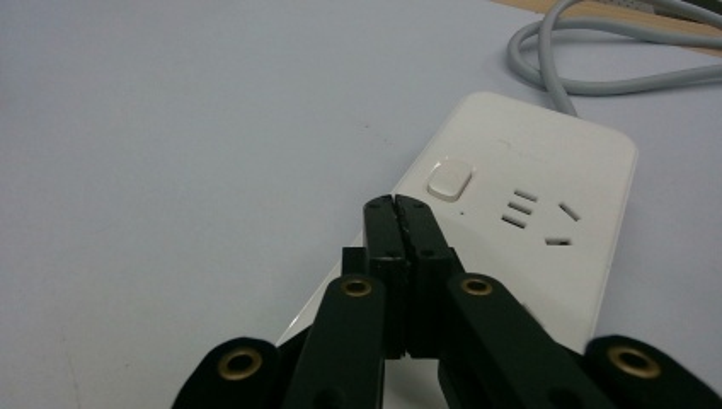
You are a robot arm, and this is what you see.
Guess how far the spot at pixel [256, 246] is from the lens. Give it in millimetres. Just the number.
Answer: 150
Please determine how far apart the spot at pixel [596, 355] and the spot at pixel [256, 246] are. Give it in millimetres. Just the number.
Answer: 123
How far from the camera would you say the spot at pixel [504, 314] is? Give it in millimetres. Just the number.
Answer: 61
